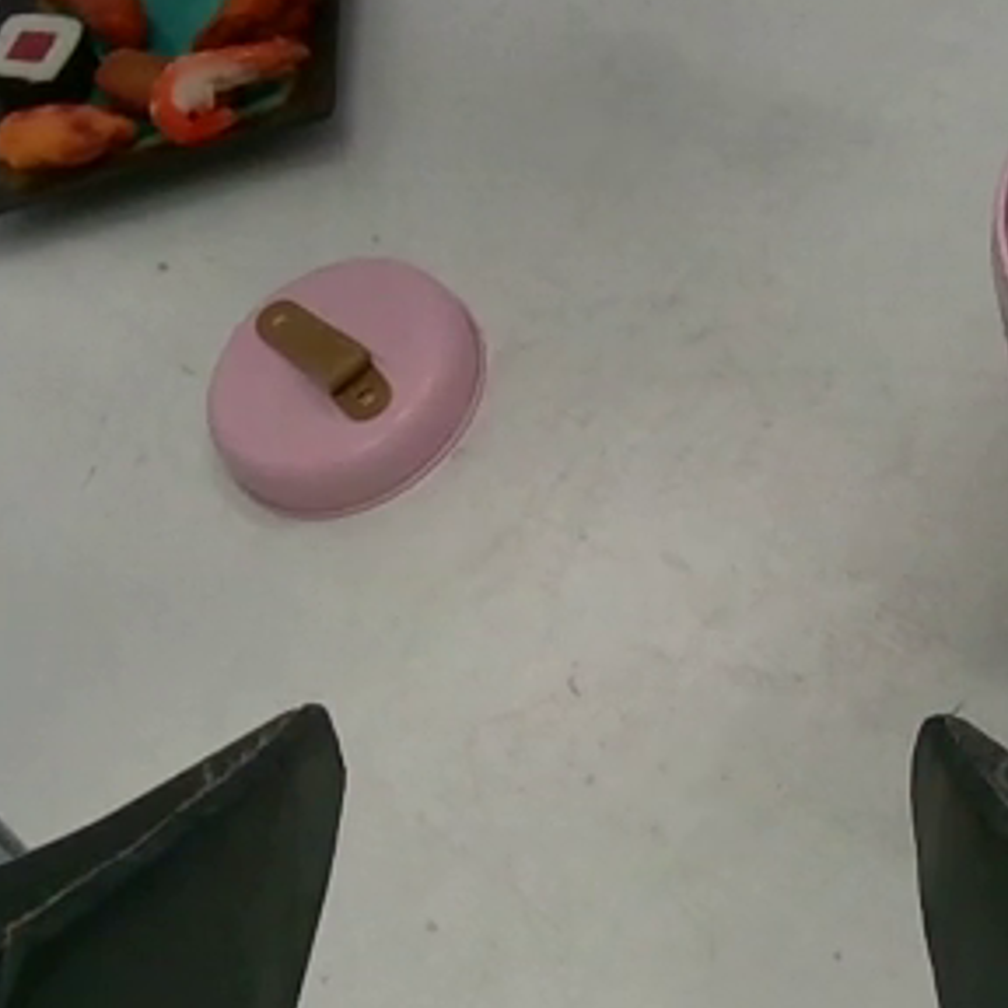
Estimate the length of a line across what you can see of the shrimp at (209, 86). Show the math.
Real span ≈ 5.8 cm
Edge pixels: (161, 130), (257, 44)
Span in the image = √((257 - 161)² + (130 - 44)²) = 129 px
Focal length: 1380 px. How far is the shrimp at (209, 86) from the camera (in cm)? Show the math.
Depth = focal length × real span / span in the image = 1380 × 5.8 / 129 = 62.0 cm
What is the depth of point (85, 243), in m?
0.631
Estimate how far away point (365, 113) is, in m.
0.618
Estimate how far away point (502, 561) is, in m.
0.479
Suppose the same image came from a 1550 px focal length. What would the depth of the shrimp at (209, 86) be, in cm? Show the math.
Depth = focal length × real span / span in the image = 1550 × 5.8 / 129 = 69.7 cm
